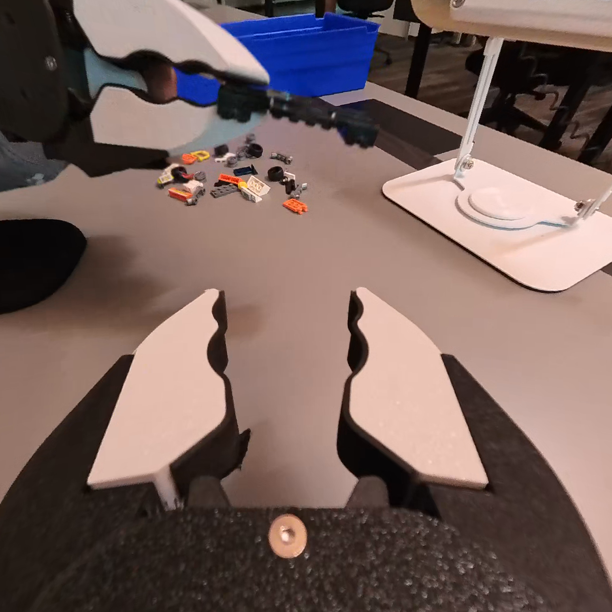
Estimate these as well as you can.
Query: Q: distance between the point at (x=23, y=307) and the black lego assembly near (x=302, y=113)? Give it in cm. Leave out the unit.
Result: 29
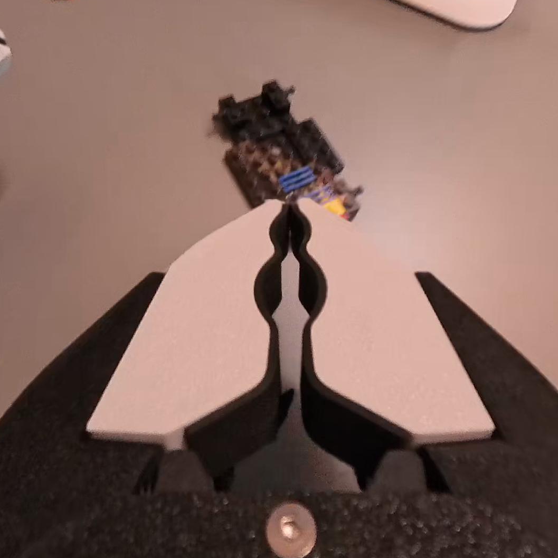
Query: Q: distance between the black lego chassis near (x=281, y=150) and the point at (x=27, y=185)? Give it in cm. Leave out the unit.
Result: 11
